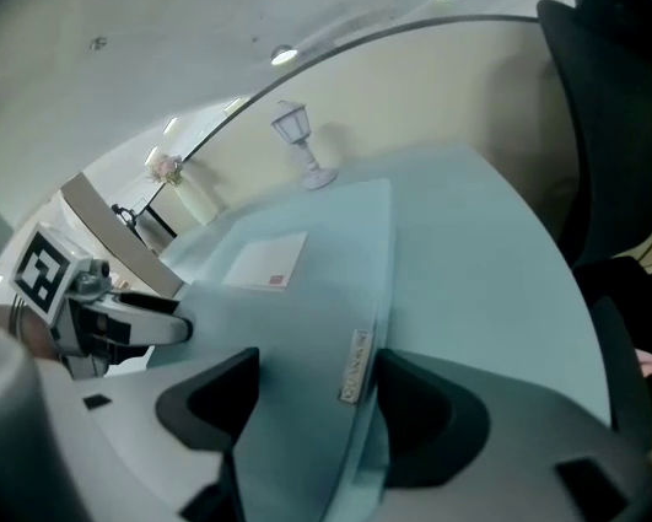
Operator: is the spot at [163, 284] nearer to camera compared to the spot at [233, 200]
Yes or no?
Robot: Yes.
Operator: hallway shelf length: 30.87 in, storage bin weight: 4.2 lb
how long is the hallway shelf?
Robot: the hallway shelf is 30.87 in long.
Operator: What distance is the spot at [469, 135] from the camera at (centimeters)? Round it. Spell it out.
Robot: Thirty-one centimetres.
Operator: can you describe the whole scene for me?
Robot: a wide-angle view looks past two dark gripper fingertips at a pale table with a white card, a labelled strip, a little white lantern and a vase of flowers. on the left there's another gripper-like device with a black and white square marker on it. a cream wall or partition curves behind the table, and there are lights in the ceiling.
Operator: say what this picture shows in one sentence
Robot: a gripper reaches over a pale blue-green tabletop that has a white card, a small lantern-shaped ornament and a vase of flowers on it.
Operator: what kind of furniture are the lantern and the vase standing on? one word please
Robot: table
